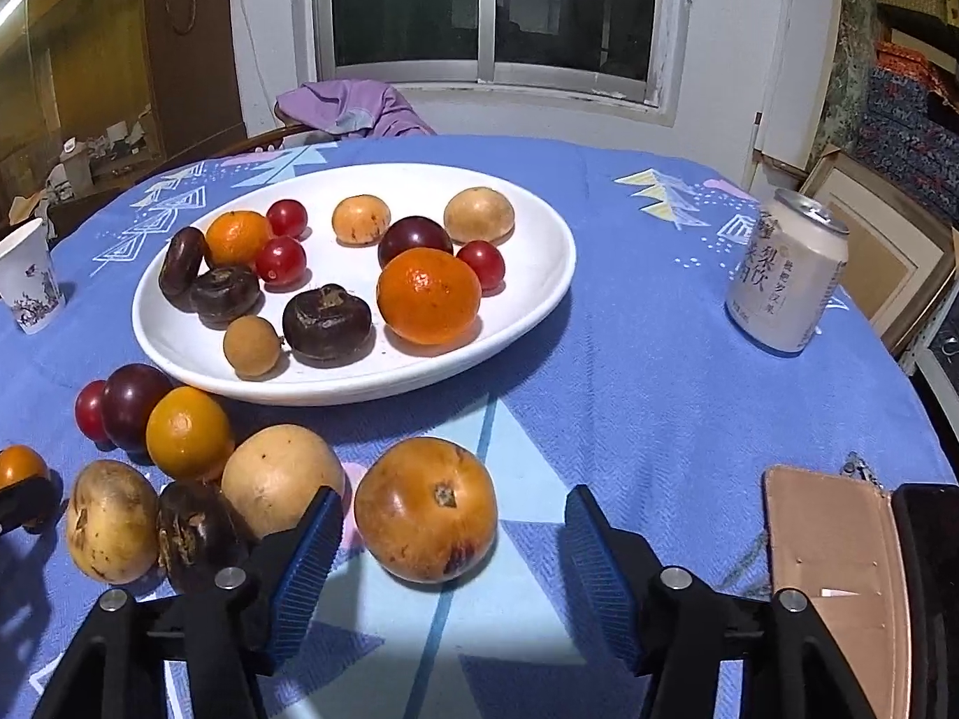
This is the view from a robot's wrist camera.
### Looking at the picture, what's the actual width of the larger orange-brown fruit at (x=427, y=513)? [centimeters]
I'd put it at 4.2 centimeters.

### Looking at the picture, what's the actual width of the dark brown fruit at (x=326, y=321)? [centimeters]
I'd put it at 4.0 centimeters.

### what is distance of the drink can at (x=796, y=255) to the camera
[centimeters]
17.0 centimeters or so.

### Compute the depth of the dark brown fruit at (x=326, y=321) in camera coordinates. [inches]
Estimated at 7.0 inches.

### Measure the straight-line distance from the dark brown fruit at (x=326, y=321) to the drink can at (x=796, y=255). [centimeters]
Straight line: 24.2 centimeters.

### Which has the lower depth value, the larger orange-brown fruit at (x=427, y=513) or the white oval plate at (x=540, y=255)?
The larger orange-brown fruit, by the look of it.

